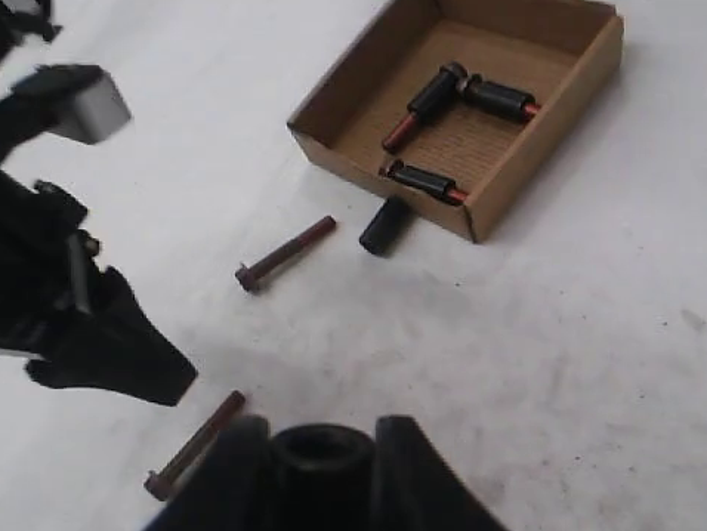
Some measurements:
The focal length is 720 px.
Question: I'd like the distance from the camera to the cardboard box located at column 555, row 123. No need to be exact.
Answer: 43 cm from the camera.

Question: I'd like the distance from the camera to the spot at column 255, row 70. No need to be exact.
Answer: 59 cm from the camera.

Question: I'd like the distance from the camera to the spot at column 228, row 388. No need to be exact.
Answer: 44 cm from the camera.

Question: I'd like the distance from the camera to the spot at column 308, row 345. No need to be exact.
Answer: 44 cm from the camera.

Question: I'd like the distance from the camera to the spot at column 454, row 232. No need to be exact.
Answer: 44 cm from the camera.

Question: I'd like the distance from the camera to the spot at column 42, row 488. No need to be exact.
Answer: 45 cm from the camera.

